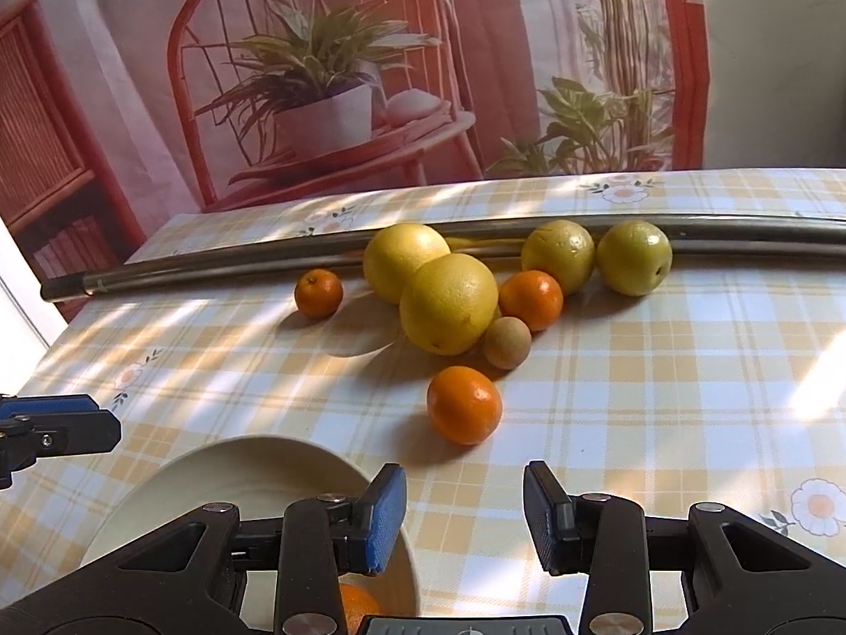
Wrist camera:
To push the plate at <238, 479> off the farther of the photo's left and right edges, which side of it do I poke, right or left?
left

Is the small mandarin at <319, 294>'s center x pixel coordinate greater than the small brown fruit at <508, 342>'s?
no

